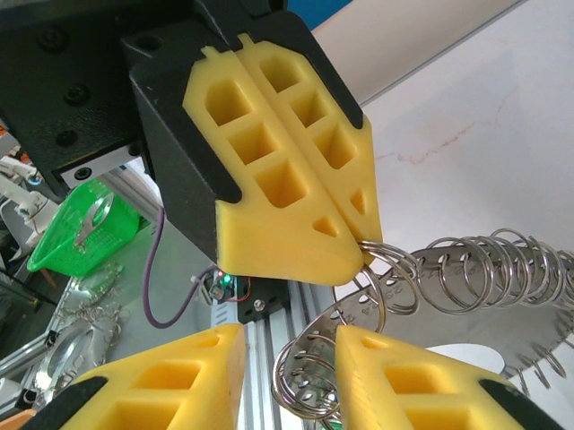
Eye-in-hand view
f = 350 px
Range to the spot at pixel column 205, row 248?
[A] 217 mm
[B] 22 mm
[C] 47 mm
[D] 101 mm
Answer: [D] 101 mm
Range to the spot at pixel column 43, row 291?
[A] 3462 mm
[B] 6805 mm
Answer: [A] 3462 mm
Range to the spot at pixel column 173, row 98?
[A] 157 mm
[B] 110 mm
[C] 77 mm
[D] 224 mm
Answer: [C] 77 mm
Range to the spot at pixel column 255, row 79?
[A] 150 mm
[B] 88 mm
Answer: [B] 88 mm
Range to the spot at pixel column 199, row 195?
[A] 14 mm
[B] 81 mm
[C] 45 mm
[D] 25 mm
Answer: [B] 81 mm
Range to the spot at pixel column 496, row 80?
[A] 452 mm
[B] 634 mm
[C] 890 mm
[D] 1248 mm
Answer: [A] 452 mm
